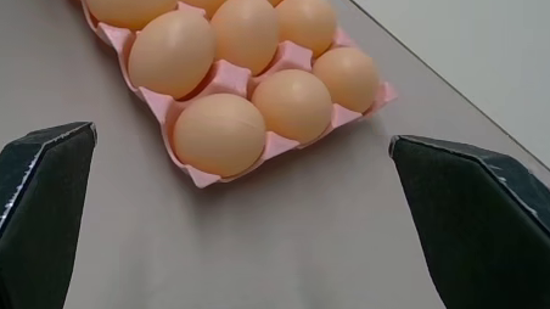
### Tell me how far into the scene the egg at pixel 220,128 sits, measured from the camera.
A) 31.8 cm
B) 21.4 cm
B) 21.4 cm

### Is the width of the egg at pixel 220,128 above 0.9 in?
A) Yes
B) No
A) Yes

